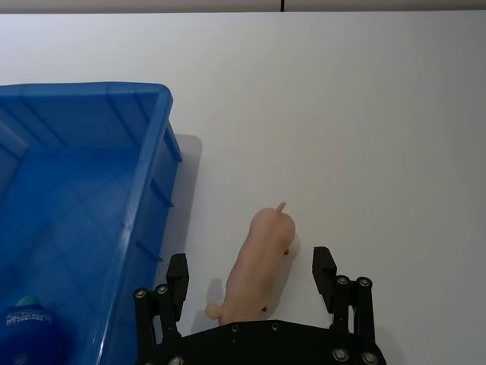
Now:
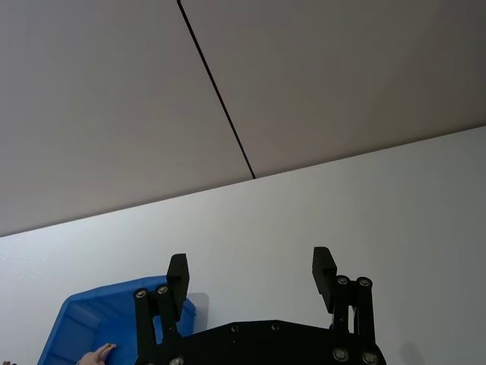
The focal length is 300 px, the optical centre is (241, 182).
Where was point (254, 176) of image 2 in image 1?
[282, 8]
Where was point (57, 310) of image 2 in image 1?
out of view
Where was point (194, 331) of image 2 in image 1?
[175, 181]
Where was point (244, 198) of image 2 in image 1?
[264, 31]
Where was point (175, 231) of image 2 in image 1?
[157, 55]
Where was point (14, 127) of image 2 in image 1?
out of view
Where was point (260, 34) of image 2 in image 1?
out of view
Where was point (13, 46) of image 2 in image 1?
out of view
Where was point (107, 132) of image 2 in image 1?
out of view
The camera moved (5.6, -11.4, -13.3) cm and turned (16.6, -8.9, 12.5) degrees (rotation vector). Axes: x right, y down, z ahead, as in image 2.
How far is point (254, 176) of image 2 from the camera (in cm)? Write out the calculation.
Same point in image 1: (282, 8)
Lens distortion: small
Without the rotation = (282, 8) rotated by (-16.6, 8.9, -12.5) degrees = (296, 98)
Disparity in y = 98 − 176 = -78 px
Pixels from centre = 98 − 182 = -84 px
Depth = (focal length × move down − pixels from centre × move ahead) ÷ disparity = (300 × (-11.4) − (-84) × (-13.3)) ÷ (-78) = (-3420 − 1117.2) ÷ (-78) = -4537.2 ÷ (-78) = 58.2 cm
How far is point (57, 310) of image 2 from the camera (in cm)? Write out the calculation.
Same point in image 1: out of view, so can't triangulate
Depth ≈ 51.2 cm
